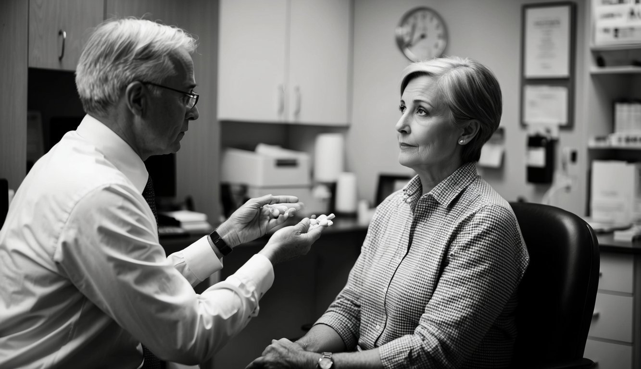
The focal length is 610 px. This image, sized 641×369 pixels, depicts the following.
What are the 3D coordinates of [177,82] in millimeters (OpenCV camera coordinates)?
(-300, -214, 1282)

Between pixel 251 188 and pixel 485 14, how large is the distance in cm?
170

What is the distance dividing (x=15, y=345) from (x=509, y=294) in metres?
1.08

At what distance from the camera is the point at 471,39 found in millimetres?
3639

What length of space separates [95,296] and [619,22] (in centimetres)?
272

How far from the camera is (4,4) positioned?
2.43 metres

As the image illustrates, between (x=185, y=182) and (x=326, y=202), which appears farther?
(x=326, y=202)

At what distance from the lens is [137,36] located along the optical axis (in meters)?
1.23

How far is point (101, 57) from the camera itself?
48.4 inches

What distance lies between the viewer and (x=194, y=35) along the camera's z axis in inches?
122

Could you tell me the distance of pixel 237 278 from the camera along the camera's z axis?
49.8 inches

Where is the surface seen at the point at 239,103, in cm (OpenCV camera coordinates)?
(-44, -45, 336)

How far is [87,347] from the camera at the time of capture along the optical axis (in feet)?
3.87

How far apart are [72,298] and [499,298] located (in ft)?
3.09

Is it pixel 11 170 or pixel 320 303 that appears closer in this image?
pixel 11 170

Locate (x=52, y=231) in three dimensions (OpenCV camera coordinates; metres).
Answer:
(-0.49, 0.09, 1.11)

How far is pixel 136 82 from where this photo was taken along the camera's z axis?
122 centimetres

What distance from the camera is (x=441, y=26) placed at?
12.1 feet

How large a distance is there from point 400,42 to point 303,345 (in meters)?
2.66

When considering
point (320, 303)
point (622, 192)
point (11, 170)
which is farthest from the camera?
point (320, 303)

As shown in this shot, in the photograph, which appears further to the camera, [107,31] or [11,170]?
[11,170]

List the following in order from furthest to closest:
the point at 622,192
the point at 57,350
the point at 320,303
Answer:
the point at 320,303, the point at 622,192, the point at 57,350

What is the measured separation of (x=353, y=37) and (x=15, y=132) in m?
2.29
